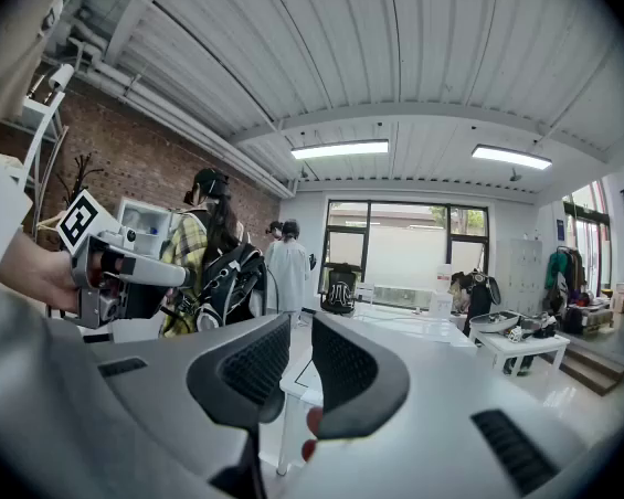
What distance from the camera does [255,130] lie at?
1.887 meters

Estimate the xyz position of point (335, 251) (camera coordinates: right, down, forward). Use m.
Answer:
(0.525, 0.041, 3.751)

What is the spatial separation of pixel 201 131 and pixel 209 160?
594 millimetres

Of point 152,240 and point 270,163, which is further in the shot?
point 270,163

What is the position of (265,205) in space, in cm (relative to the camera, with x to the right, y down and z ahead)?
(-100.5, -93.9, 343.6)

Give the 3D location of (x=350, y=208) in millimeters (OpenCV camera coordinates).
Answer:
(883, -932, 3653)

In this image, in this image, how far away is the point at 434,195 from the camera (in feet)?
9.115

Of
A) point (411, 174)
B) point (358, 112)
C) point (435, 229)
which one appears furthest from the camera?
point (435, 229)

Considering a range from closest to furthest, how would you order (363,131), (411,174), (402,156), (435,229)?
(363,131), (402,156), (411,174), (435,229)

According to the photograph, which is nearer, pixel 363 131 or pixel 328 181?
pixel 363 131

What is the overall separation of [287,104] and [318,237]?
260.6 cm

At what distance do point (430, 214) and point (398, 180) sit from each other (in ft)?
3.318

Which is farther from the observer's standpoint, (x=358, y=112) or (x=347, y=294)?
(x=347, y=294)

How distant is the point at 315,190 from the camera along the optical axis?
3.587 metres

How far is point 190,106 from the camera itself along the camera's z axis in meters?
1.392

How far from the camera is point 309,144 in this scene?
7.364ft

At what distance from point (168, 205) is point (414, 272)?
4.288 m

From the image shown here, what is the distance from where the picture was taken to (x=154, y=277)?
0.454ft

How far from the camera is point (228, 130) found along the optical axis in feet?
6.468

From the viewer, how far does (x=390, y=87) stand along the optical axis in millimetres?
1095

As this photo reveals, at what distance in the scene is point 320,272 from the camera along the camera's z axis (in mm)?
3687

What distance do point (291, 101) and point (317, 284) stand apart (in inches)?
130.00

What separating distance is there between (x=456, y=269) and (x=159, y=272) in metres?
4.158
